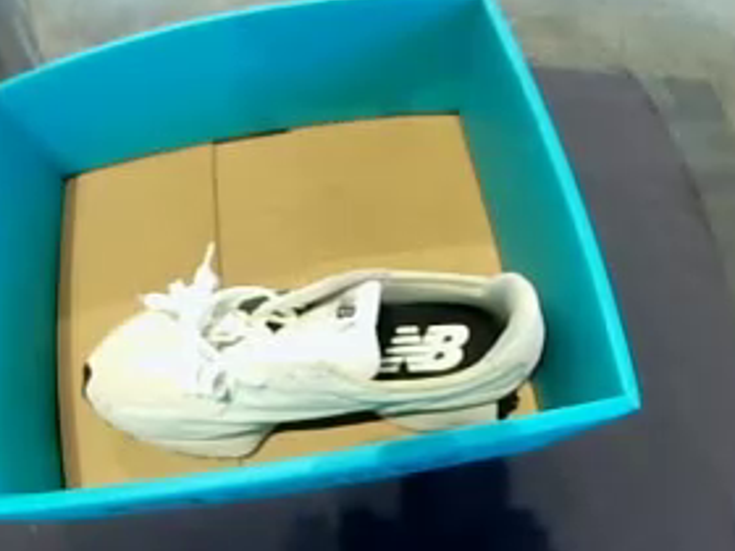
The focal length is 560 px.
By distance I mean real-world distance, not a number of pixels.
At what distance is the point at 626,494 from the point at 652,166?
0.978 ft

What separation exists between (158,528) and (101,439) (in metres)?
0.079

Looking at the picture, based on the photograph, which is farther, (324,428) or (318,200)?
(318,200)

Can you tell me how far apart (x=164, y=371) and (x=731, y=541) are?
17.27 inches

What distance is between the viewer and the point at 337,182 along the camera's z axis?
0.441 metres

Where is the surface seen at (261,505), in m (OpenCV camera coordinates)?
(-0.074, 0.154, 0.348)

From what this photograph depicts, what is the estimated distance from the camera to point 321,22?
356mm

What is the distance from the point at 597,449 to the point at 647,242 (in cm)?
18.6

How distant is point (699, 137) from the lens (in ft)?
1.590

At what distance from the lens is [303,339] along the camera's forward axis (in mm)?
277

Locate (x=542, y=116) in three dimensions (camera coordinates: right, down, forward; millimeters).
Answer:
(100, -97, 306)

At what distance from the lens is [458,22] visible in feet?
1.217

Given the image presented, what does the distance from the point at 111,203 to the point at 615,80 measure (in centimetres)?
49.0

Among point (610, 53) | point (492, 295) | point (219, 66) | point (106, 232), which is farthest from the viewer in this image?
point (610, 53)

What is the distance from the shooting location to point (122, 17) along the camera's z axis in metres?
1.692

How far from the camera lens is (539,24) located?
1.644 meters

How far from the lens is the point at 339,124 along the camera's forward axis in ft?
1.518

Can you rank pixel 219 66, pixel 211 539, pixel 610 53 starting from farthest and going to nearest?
pixel 610 53
pixel 219 66
pixel 211 539

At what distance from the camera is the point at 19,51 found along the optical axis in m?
1.650

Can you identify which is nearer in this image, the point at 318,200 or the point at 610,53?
the point at 318,200

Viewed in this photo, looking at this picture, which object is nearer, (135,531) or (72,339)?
(135,531)

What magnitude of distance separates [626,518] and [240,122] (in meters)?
0.432

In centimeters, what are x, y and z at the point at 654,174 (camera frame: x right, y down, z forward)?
(26.1, -10.4, 45.9)
